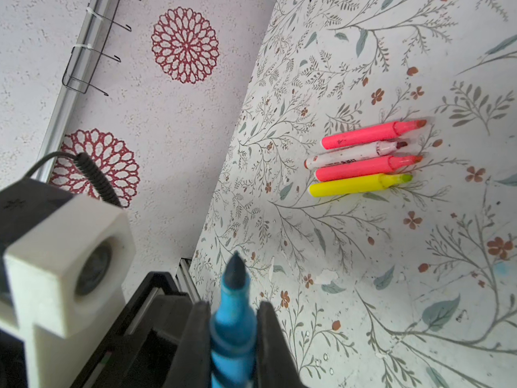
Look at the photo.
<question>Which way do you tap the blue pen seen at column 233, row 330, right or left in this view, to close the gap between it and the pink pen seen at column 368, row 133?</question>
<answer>Right.</answer>
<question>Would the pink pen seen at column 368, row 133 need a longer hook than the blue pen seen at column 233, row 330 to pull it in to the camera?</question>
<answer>Yes.</answer>
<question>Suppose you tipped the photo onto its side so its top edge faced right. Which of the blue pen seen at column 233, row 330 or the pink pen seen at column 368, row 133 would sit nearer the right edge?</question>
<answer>The pink pen.</answer>
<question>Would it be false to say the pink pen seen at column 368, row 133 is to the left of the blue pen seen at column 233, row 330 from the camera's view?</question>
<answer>Yes.</answer>
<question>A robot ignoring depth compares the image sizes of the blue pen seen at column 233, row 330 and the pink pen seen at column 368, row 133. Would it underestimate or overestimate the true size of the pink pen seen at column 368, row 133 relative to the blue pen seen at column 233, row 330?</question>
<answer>Underestimate.</answer>
